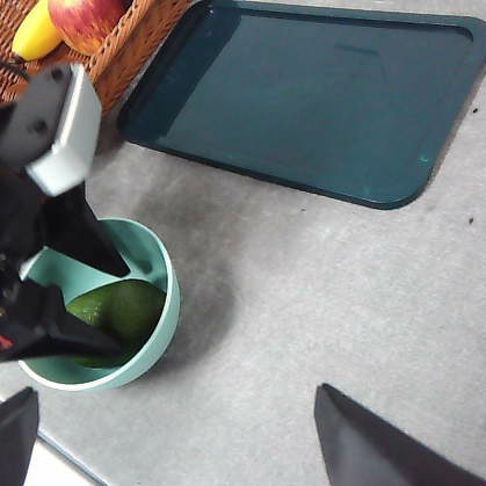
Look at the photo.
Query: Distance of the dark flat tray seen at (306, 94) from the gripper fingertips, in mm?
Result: ~343 mm
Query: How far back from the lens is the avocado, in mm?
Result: ~331 mm
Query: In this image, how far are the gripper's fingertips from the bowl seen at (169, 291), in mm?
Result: ~194 mm
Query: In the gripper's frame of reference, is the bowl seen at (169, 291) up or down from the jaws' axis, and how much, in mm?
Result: down: 51 mm
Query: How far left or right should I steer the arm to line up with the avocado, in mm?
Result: left: 34 mm
